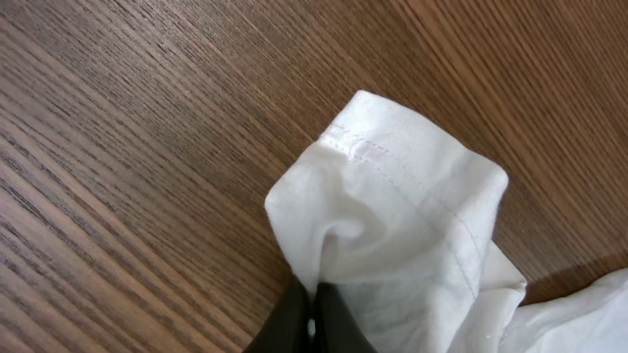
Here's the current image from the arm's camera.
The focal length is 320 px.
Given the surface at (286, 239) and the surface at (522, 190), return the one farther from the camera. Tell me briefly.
It would be the surface at (522, 190).
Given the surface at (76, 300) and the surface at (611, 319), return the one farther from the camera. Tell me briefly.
It would be the surface at (611, 319).
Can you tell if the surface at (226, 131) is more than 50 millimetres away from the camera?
Yes
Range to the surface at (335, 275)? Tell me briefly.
Around 112 millimetres.
